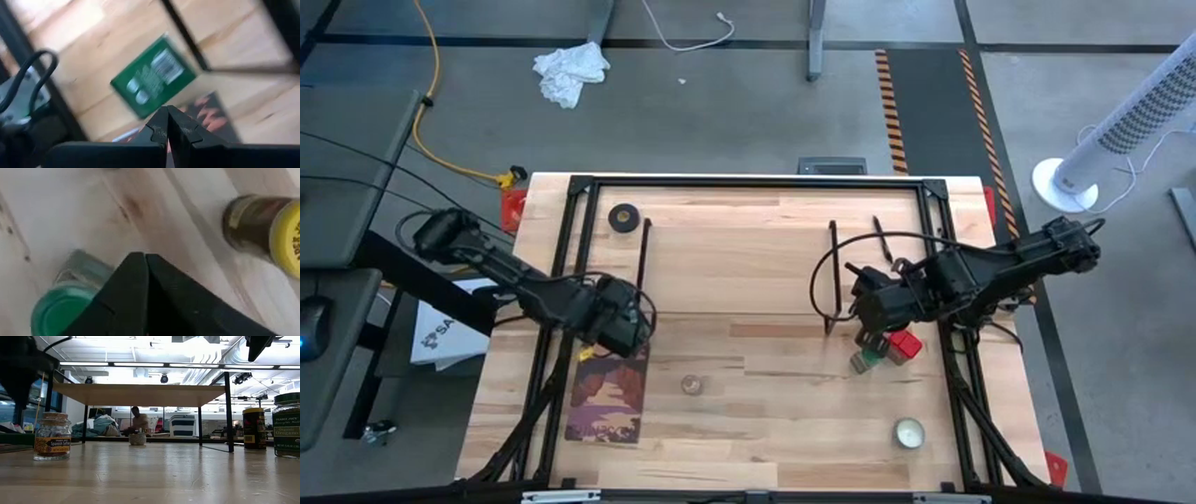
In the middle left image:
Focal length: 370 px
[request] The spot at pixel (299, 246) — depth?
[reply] Its depth is about 20.8cm.
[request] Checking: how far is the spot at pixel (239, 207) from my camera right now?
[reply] Estimated at 29.0cm.
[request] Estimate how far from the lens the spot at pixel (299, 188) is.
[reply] Looks like 31.5cm.
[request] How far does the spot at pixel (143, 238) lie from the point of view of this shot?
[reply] The camera is 31.0cm from the spot at pixel (143, 238).
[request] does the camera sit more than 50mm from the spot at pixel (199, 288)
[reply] yep
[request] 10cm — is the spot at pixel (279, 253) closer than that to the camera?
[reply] nope
